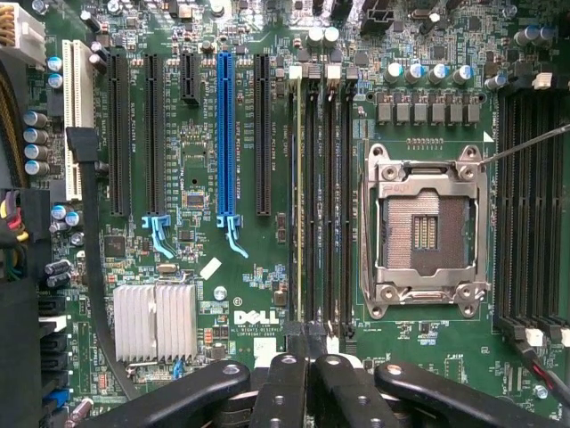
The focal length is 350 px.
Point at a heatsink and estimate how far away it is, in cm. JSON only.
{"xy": [155, 316], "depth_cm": 19.9}
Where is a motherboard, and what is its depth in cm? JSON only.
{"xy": [294, 147], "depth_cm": 20.3}
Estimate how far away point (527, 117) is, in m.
0.204
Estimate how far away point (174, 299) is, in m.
0.196
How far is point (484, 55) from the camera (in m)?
0.205
